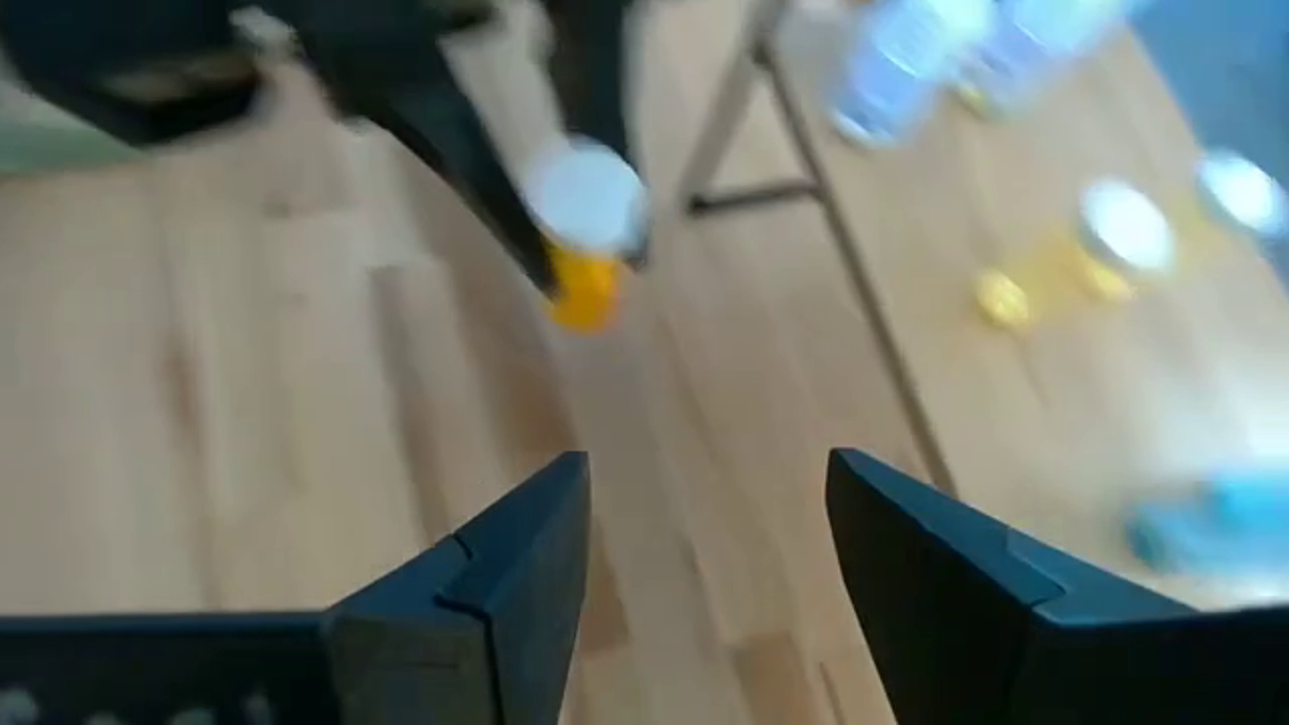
Q: What distance is the white cap at pixel (585,190) from the camera at?
1. 6 in 2. 62 in 3. 28 in 4. 13 in
A: 1
Q: How wide does the white cap at pixel (585,190) measure? Give it in inches. A rough figure will do.
A: 1 in
